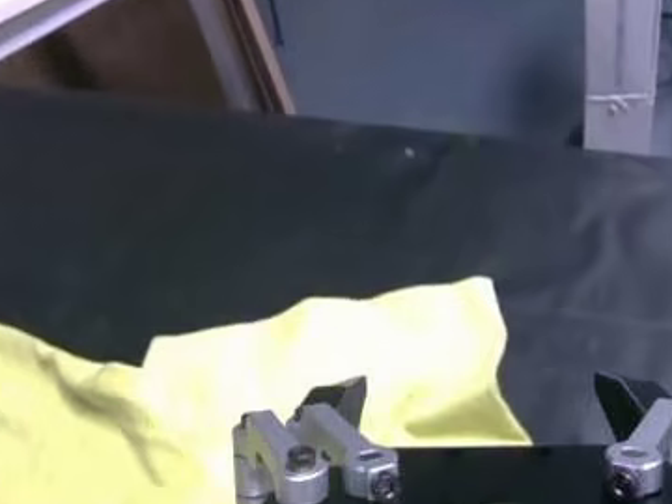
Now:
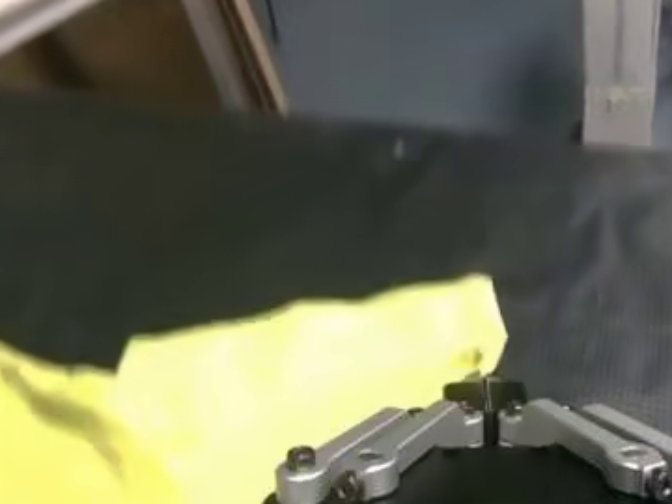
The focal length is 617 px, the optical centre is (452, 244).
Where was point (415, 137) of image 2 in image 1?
[422, 142]
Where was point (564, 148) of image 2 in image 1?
[566, 153]
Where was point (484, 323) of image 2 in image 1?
[486, 323]
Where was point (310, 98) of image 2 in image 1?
[316, 99]
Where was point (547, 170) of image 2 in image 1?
[550, 175]
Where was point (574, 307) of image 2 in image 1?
[575, 305]
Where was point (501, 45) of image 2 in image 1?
[502, 48]
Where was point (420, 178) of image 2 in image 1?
[428, 181]
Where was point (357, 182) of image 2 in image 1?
[366, 184]
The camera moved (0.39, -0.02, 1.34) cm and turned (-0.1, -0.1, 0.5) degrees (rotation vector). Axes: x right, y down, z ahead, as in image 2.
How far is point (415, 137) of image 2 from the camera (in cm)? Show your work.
In image 1: (422, 142)
Lens distortion: small
Without the rotation = (422, 142) rotated by (0.1, 0.1, -0.5) degrees = (422, 141)
Disparity in x = 422 − 415 = 7 px, too small to triangulate
Depth by eye ≈ 38.4 cm
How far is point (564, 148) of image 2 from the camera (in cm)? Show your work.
In image 1: (566, 153)
Lens distortion: small
Without the rotation = (566, 153) rotated by (0.1, 0.1, -0.5) degrees = (566, 151)
Disparity in y = 151 − 148 = 3 px, too small to triangulate
Depth by eye ≈ 35.6 cm
